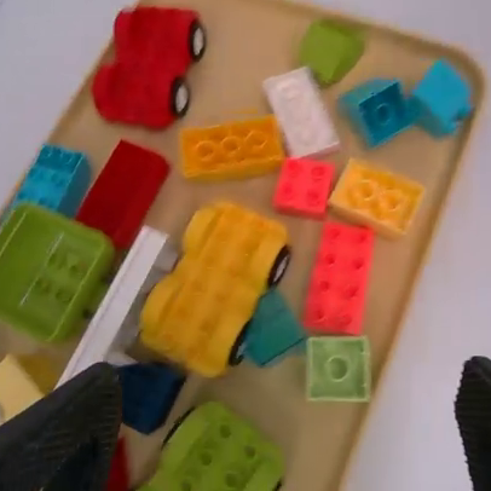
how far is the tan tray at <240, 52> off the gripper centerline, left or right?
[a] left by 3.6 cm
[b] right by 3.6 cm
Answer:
[a]
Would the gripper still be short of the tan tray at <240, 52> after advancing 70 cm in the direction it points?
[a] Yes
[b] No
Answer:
[b]
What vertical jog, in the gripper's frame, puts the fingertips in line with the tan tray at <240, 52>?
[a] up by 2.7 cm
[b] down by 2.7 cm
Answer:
[a]
